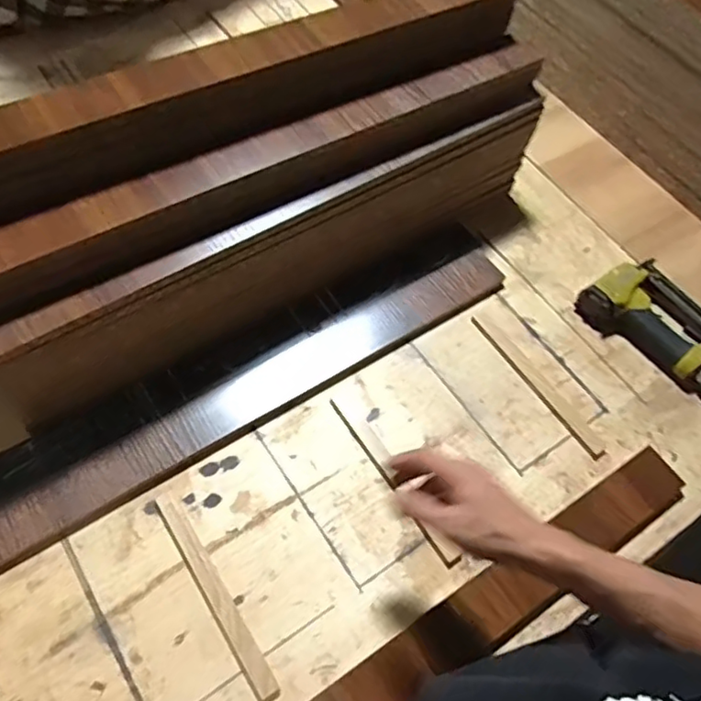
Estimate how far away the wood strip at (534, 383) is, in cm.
80.5
